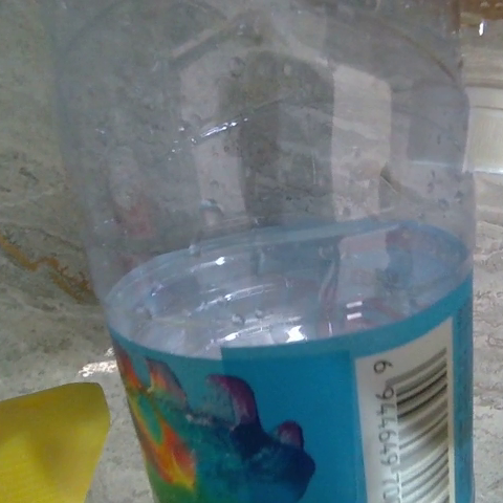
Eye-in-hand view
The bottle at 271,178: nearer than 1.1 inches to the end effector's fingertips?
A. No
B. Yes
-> A
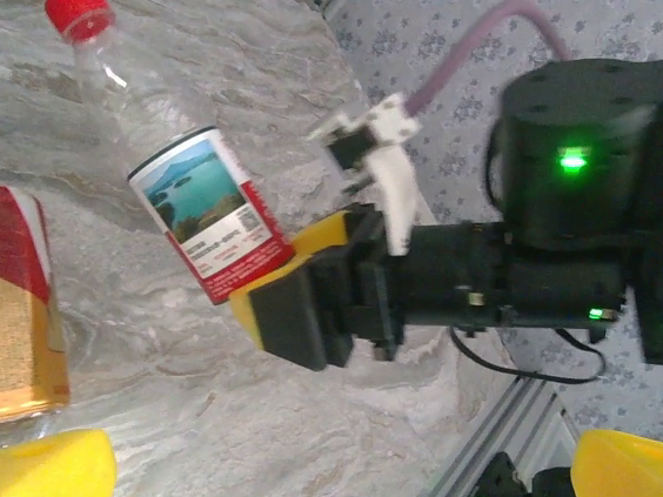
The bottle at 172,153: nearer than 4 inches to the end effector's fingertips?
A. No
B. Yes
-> A
